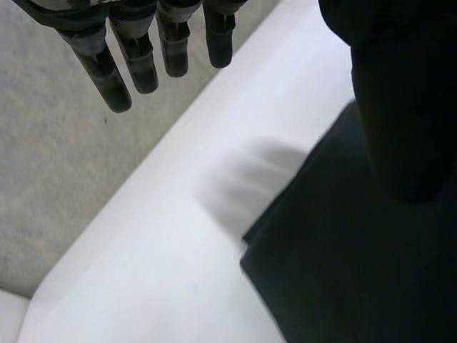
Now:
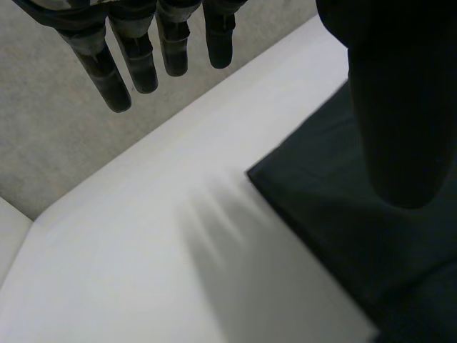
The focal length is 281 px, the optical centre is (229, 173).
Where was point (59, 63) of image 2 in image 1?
[9, 113]
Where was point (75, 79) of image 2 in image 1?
[34, 127]
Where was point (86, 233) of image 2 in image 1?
[82, 325]
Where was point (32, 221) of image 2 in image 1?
[29, 299]
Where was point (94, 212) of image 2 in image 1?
[89, 289]
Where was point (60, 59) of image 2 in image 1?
[8, 108]
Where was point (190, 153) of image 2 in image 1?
[189, 191]
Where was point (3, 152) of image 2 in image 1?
out of view
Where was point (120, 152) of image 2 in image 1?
[110, 196]
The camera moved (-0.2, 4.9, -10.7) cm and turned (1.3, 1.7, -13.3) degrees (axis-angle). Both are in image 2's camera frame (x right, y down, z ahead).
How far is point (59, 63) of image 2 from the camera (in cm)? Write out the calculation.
Match in image 1: (9, 113)
Lens distortion: small
With the camera's turn undone = (9, 113) rotated by (-1.3, -1.7, 13.3) degrees = (16, 68)
Parallax in x = 16 - 59 = -43 px
Pixels from centre = 16 - 229 = -213 px
Depth = (focal length * move right - pixels from centre * move ahead) / parallax = (281 * (-0.2) - (-213) * (-10.7)) / (-43) = (-56.2 - 2279.1) / (-43) = -2335.3 / (-43) = 54.3 cm
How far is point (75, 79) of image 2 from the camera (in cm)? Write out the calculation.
Match in image 1: (34, 127)
Lens distortion: small
With the camera's turn undone = (34, 127) rotated by (-1.3, -1.7, 13.3) degrees = (38, 87)
Parallax in x = 38 - 75 = -37 px
Pixels from centre = 38 - 229 = -191 px
Depth = (focal length * move right - pixels from centre * move ahead) / parallax = (281 * (-0.2) - (-191) * (-10.7)) / (-37) = (-56.2 - 2043.7) / (-37) = -2099.9 / (-37) = 56.8 cm
